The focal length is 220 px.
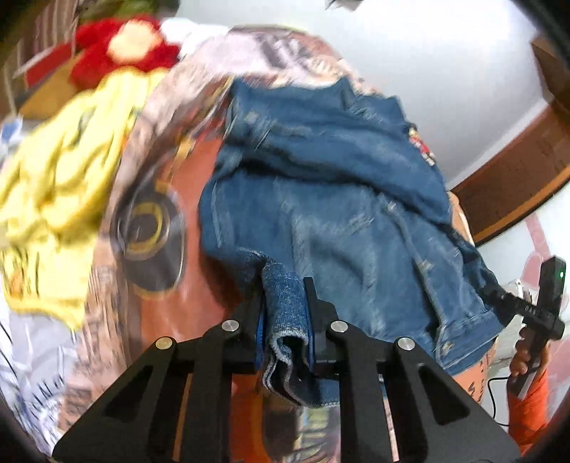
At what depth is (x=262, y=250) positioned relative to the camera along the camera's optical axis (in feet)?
0.585

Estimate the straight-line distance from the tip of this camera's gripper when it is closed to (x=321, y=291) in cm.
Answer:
4.2

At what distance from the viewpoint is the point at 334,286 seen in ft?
0.544

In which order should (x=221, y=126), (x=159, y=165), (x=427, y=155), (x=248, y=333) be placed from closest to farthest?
(x=248, y=333)
(x=159, y=165)
(x=221, y=126)
(x=427, y=155)

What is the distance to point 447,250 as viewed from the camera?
11.28 inches

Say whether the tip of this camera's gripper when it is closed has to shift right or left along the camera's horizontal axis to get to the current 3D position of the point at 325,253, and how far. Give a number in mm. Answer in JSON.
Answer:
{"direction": "right", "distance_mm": 36}

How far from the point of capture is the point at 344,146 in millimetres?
285

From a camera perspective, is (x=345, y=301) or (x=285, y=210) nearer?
(x=345, y=301)

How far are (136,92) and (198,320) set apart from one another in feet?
0.935

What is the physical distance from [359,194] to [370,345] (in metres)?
0.220

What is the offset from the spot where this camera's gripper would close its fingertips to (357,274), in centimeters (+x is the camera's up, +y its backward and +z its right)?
(-0.5, -5.4, 6.4)

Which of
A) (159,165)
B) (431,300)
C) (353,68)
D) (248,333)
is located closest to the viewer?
(248,333)

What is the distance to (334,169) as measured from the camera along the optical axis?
0.840ft

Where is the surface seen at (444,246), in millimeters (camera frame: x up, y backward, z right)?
(-27, -291, 261)

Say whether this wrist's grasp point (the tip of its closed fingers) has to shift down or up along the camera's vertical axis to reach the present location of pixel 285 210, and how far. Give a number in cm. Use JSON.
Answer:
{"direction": "up", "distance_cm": 5.4}

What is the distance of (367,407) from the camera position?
0.128 ft

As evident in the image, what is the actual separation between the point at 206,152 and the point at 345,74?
588 mm

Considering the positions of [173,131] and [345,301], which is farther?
[173,131]

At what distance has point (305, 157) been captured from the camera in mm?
244

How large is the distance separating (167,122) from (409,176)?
1.222ft

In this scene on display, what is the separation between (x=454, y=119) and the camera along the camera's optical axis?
51.65 inches

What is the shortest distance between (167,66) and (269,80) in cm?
25.6

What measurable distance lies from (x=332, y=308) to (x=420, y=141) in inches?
29.84

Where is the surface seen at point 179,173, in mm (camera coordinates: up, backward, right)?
(65, -225, -122)

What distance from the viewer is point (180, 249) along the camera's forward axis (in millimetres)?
177

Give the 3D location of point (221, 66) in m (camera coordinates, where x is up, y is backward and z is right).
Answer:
(0.345, -0.352, -0.135)

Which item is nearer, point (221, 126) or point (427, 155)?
point (221, 126)
